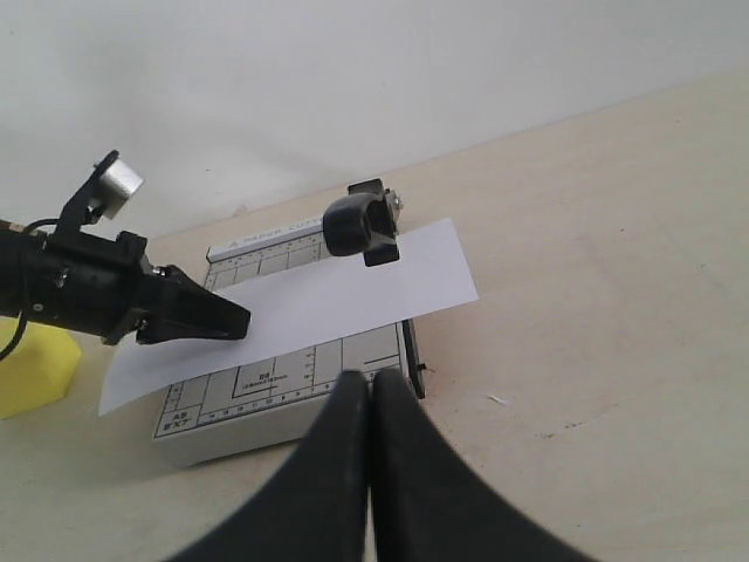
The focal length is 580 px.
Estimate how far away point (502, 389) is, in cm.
37.5
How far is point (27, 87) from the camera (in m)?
0.61
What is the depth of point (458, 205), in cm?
56.8
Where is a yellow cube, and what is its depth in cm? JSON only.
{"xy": [38, 371], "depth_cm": 49.8}
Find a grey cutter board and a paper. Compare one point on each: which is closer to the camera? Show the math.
Grey cutter board: pixel (235, 410), depth ~ 38.0 cm
Paper: pixel (323, 301), depth ~ 44.6 cm
Depths: 38.0 < 44.6
Closer to the camera: grey cutter board
